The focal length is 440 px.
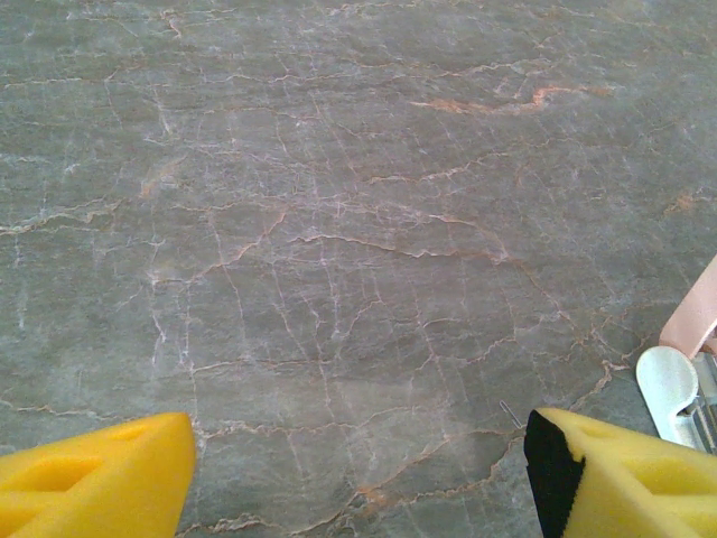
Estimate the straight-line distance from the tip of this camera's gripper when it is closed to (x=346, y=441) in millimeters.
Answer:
61

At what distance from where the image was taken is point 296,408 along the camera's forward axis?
0.493 ft

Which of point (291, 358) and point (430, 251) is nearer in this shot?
point (291, 358)

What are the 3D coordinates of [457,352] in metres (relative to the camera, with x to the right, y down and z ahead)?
(0.042, 0.033, 0.178)

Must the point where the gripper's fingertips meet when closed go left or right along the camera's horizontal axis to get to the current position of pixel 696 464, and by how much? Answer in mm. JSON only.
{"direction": "right", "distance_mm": 51}

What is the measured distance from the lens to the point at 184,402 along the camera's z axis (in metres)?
0.141

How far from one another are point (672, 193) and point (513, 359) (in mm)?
187

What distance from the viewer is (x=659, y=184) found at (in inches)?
10.94

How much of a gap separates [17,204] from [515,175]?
9.05 inches

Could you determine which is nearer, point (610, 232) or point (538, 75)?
point (610, 232)

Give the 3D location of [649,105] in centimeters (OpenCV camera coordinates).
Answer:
(22.1, -12.3, 32.6)

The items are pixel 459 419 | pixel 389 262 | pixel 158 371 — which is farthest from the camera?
pixel 389 262

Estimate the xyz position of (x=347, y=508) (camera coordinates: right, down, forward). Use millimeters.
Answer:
(-2, 76, 140)

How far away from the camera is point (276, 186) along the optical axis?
19.4 cm

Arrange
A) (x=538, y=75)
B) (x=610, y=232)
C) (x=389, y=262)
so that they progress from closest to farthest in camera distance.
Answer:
(x=389, y=262)
(x=610, y=232)
(x=538, y=75)

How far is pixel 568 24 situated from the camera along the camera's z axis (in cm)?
35.6

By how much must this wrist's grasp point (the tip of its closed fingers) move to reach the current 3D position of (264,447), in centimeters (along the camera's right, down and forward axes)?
(-3.0, 2.3, 4.8)

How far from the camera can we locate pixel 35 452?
7.3 centimetres

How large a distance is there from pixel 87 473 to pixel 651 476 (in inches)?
3.52

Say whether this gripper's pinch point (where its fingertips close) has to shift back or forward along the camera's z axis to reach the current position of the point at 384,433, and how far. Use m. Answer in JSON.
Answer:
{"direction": "forward", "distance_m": 0.061}

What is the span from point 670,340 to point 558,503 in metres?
0.145

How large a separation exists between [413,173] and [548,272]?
8.2cm

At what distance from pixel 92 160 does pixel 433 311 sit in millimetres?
151

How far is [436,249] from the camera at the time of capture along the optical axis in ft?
0.661

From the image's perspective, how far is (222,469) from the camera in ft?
0.444

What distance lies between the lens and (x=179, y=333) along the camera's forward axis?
0.152m
